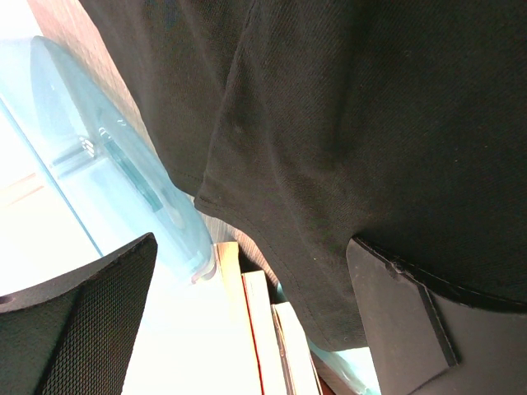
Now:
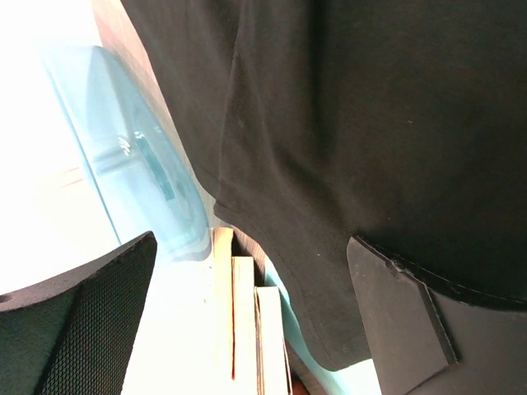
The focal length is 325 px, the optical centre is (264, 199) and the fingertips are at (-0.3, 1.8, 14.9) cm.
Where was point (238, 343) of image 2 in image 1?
[263, 364]
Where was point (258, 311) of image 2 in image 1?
[280, 330]
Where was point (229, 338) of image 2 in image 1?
[253, 359]
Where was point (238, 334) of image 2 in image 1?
[261, 354]
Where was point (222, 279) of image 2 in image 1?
[234, 294]
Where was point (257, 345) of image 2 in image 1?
[283, 364]
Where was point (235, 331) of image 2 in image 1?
[257, 351]
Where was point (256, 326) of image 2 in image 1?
[279, 344]
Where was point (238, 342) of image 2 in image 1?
[263, 363]
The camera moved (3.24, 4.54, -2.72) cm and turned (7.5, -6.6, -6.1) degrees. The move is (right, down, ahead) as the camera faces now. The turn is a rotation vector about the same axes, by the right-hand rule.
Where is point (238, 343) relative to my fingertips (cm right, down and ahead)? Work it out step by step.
In image 1: (263, 364)
Lens distortion: small
With the camera's turn undone = (263, 364) rotated by (-7.5, 6.6, 6.1) degrees = (281, 423)
Disparity in y = 423 − 343 = 80 px
Pixels from centre = 423 − 199 = 224 px
Depth = (focal length × move down − pixels from centre × move ahead) / disparity = (325 × 4.54 − 224 × (-2.72)) / 80 = (1475.5 − (-609.28)) / 80 = 2084.78 / 80 = 26.1 cm
Right of the camera = (x − centre x) × depth / focal length = (238 − 264) × 26.1 / 325 = -2.1 cm
Down from the camera = (y − centre y) × depth / focal length = (343 − 199) × 26.1 / 325 = 11.6 cm
From the fingertips = (right, down, depth) − fingertips = (-2.1, 11.6, 26.1) − (-0.3, 1.8, 14.9) = (-1.8, 9.8, 11.2) cm
Between the fingers? no
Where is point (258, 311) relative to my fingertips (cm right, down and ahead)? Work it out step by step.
In image 1: (280, 330)
Lens distortion: small
With the camera's turn undone = (280, 330) rotated by (-7.5, 6.6, 6.1) degrees = (303, 387)
Disparity in y = 387 − 311 = 76 px
Pixels from centre = 387 − 199 = 188 px
Depth = (focal length × move down − pixels from centre × move ahead) / disparity = (325 × 4.54 − 188 × (-2.72)) / 76 = (1475.5 − (-511.36)) / 76 = 1986.86 / 76 = 26.1 cm
Right of the camera = (x − centre x) × depth / focal length = (258 − 264) × 26.1 / 325 = -0.5 cm
Down from the camera = (y − centre y) × depth / focal length = (311 − 199) × 26.1 / 325 = 9.0 cm
From the fingertips = (right, down, depth) − fingertips = (-0.5, 9.0, 26.1) − (-0.3, 1.8, 14.9) = (-0.2, 7.2, 11.2) cm
Between the fingers? no
